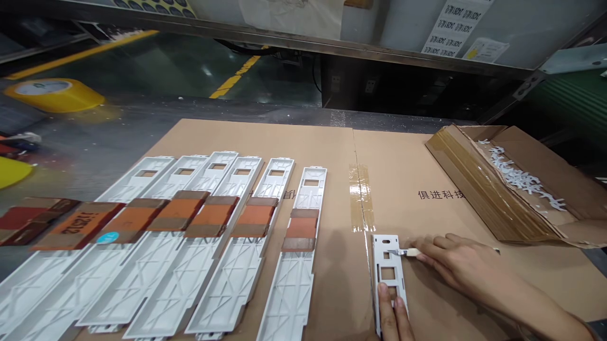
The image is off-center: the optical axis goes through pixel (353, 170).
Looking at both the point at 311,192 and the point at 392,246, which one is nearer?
the point at 392,246

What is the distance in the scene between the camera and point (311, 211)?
25.6 centimetres

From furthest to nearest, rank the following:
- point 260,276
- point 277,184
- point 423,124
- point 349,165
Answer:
point 423,124
point 349,165
point 277,184
point 260,276

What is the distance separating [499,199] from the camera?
0.948 ft

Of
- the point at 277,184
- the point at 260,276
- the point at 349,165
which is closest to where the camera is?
the point at 260,276

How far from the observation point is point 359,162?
369 mm

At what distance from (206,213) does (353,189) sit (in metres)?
0.250

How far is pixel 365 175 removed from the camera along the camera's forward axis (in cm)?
34.9

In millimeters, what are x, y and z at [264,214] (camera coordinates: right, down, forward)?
(-144, 96, 245)

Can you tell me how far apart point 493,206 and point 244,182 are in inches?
19.61

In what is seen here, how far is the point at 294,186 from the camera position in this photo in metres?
0.312

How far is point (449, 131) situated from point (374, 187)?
267 millimetres

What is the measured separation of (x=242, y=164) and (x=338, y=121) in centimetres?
30.5

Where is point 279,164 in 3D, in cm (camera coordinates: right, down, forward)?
(-16.2, -1.6, 33.6)

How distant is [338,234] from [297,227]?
7.5 cm

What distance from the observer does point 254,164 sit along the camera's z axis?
0.326 m

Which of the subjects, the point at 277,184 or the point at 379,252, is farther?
the point at 277,184

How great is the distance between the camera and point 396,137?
0.458 metres

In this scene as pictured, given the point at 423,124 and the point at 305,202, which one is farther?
the point at 423,124

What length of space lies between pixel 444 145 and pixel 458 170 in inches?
3.53

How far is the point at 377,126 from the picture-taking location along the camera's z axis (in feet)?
1.577

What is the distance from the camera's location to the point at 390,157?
0.397 metres

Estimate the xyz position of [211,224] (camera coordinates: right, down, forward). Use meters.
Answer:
(-0.216, 0.109, 0.230)
